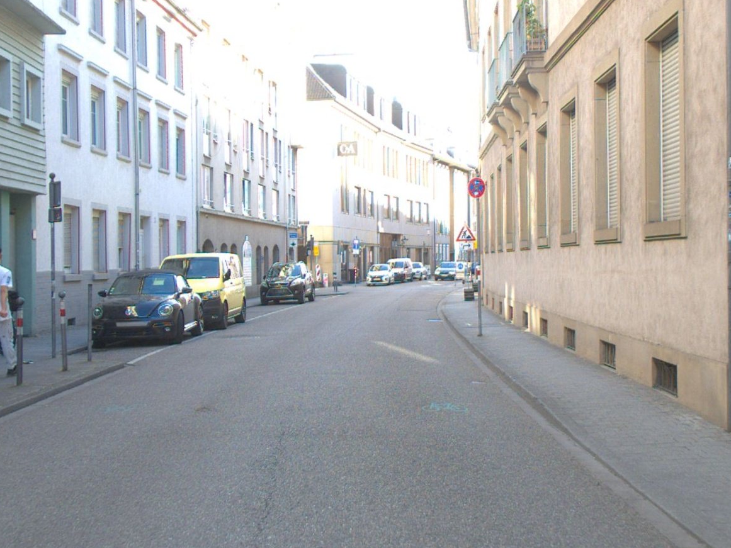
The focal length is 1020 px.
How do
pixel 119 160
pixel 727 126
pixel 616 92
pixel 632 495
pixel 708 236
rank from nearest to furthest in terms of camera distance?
pixel 632 495, pixel 727 126, pixel 708 236, pixel 616 92, pixel 119 160

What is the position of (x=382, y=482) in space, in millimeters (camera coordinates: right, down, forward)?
(123, 1418, 7254)

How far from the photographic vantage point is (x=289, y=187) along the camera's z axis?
5709cm

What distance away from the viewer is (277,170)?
176ft

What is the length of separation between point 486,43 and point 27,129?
54.3 feet

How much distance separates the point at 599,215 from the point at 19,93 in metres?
12.3

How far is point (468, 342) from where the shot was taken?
20232 millimetres

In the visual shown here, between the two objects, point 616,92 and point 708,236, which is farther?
point 616,92

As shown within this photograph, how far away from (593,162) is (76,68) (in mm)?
14968

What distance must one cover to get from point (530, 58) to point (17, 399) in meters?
11.2

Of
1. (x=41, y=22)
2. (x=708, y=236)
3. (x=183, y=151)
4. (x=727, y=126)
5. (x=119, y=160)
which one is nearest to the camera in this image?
(x=727, y=126)

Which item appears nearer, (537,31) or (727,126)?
(727,126)

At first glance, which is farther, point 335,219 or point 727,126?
point 335,219

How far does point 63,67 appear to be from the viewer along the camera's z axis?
24181mm

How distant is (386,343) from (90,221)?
1033 centimetres

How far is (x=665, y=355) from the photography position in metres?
11.4

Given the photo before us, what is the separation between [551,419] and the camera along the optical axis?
10.4m

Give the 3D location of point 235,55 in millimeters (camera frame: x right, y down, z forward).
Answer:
(-5676, -9065, 44138)

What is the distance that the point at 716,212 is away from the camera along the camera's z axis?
9.68 m

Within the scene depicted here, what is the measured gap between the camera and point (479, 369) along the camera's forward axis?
1514 centimetres

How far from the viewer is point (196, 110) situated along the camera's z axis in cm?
3767

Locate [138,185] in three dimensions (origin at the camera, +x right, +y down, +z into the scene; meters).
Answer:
(-6.78, -2.51, 30.27)

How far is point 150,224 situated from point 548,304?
16288mm
